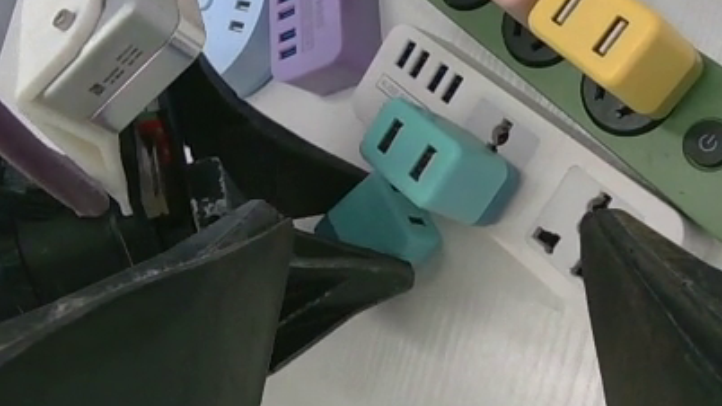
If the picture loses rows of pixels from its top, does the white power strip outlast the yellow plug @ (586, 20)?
yes
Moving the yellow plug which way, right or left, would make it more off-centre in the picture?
right
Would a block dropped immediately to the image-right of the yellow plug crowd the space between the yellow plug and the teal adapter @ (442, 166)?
no
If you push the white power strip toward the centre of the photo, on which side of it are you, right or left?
right
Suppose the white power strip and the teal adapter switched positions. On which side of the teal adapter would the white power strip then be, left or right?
left
